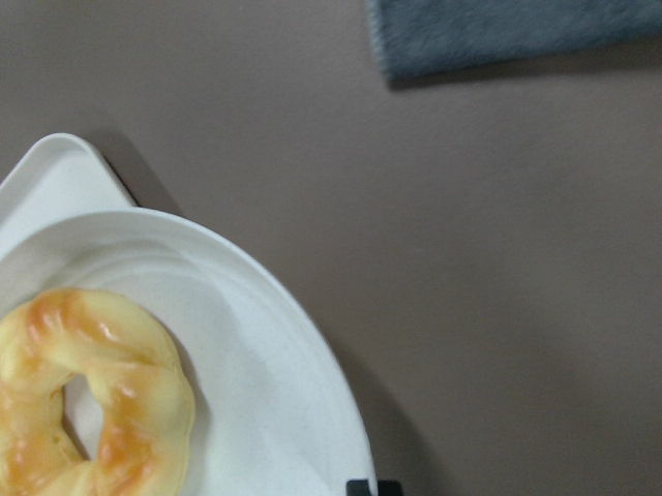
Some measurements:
<question>Now find how far the surface at 561,463 is from the surface at 90,370. Give it in mm.</question>
<answer>approx. 211 mm</answer>
<question>What's the as-the-crow-flies distance from the surface at 472,461 to the surface at 620,288? Give it in mm.</question>
<answer>approx. 106 mm</answer>
<question>Could you tell me how far apart the surface at 103,343 and the surface at 300,146 really are? Give it in mm.</question>
<answer>approx. 134 mm</answer>
<question>Is it the surface at 472,461 or the surface at 90,370 that's closer to the camera?</question>
<answer>the surface at 90,370</answer>
<question>For this image, is the surface at 29,131 less than 600 mm away from the camera?</question>
<answer>yes</answer>
<question>what depth is the surface at 561,463 at
Give it in mm.</question>
<answer>approx. 220 mm</answer>
<question>Is the surface at 620,288 nearer to the point the photo was taken from than the surface at 300,146?</question>
<answer>yes</answer>
